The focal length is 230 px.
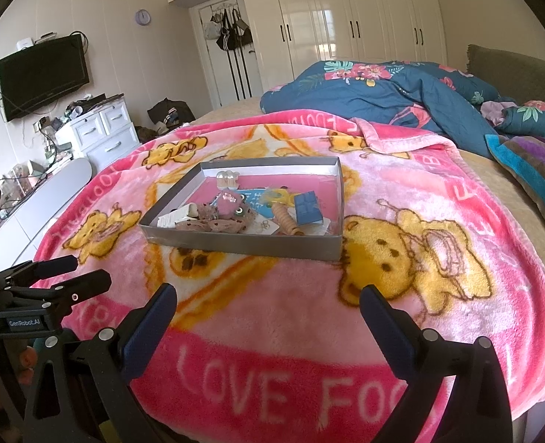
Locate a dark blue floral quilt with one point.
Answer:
(399, 88)

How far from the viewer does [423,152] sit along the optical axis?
1.481 ft

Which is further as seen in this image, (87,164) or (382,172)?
(87,164)

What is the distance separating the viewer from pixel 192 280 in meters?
0.268

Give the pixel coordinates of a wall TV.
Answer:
(43,77)

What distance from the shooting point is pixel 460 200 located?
11.64 inches

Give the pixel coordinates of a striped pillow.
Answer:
(533,169)

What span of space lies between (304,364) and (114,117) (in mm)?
1811

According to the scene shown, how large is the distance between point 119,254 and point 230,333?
0.257 metres

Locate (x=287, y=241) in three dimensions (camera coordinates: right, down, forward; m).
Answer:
(0.017, 0.023, 0.261)

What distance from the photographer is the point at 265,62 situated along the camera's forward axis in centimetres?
223.3

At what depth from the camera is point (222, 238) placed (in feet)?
0.917

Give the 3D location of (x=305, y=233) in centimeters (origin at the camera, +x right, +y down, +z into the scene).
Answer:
(4.2, 1.5, 28.8)

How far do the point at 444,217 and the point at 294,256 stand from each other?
9.88 inches

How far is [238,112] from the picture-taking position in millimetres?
1196

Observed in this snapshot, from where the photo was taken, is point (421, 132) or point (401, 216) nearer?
point (401, 216)

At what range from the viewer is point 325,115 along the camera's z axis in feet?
1.901

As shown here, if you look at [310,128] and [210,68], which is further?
[210,68]

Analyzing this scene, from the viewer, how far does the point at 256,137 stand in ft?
2.163

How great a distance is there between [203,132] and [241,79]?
279.5 cm
